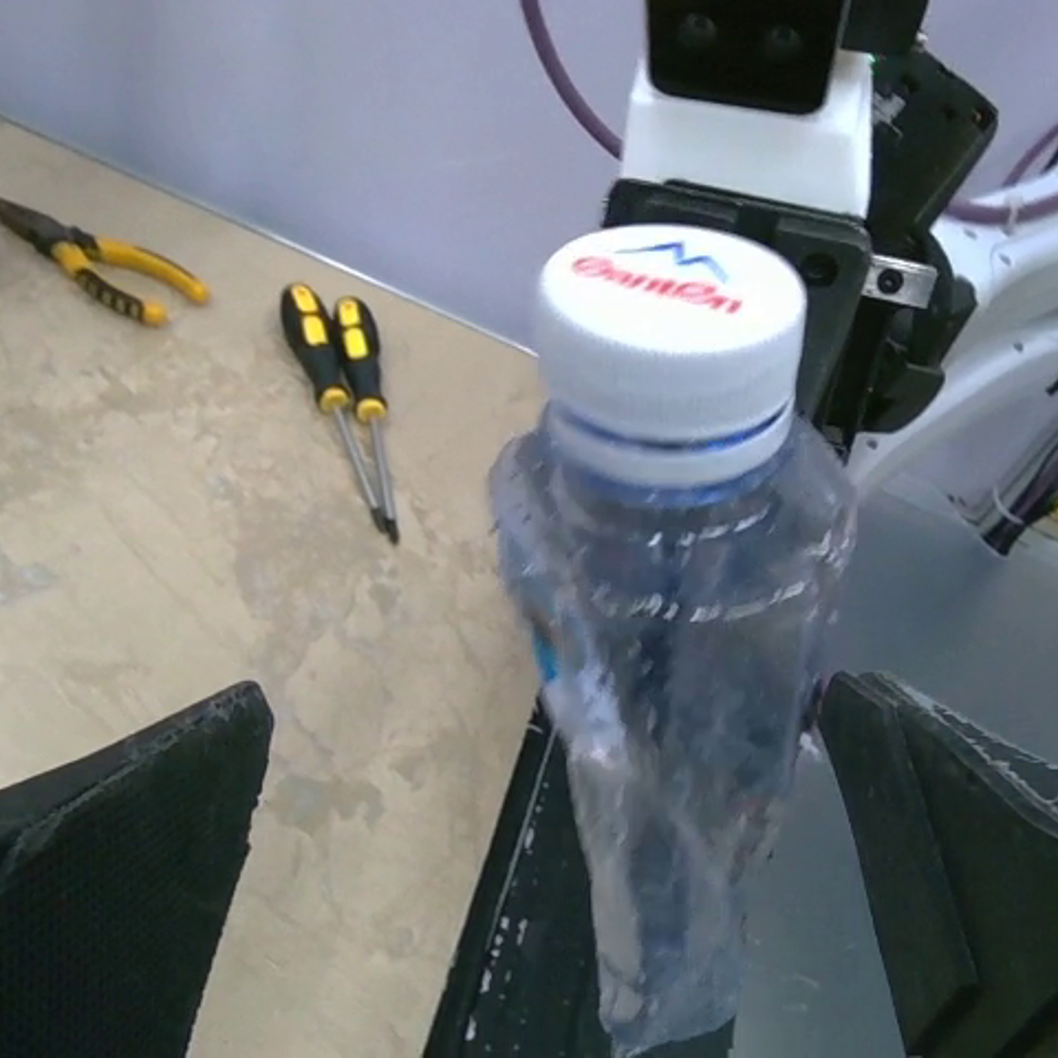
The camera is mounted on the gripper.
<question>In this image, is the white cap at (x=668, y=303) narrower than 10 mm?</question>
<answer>Nope.</answer>
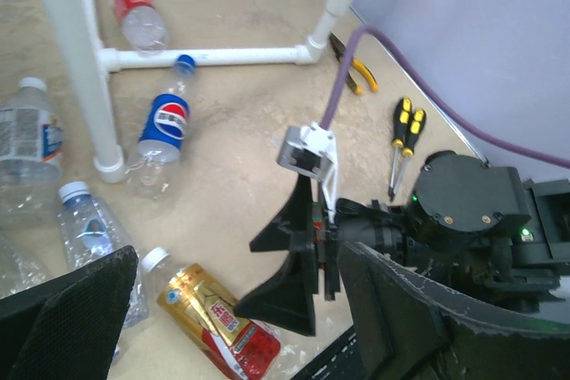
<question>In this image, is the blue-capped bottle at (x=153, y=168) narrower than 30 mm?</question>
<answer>Nope.</answer>
